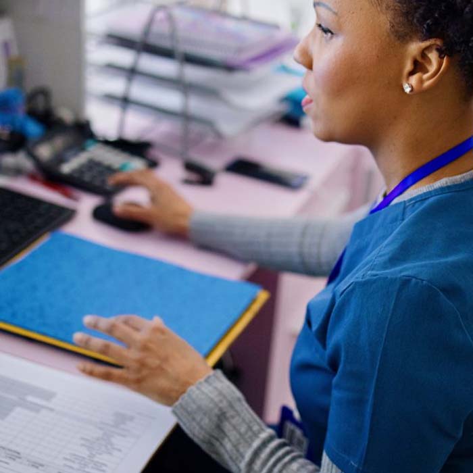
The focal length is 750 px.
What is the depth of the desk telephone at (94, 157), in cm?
154.9
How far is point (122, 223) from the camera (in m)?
1.356
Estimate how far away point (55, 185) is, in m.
1.466
